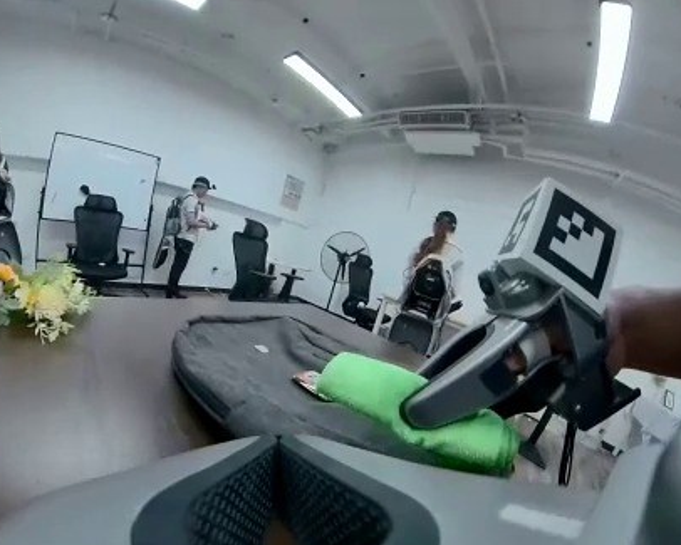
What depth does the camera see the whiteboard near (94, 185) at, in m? Approx. 1.76 m
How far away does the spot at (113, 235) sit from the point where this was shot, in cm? Approx. 188 cm
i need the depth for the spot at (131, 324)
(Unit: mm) Approx. 357 mm
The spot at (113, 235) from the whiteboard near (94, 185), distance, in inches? Approx. 23 in
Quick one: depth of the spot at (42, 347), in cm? Approx. 18 cm
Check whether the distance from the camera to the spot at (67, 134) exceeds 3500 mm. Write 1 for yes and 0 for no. 0
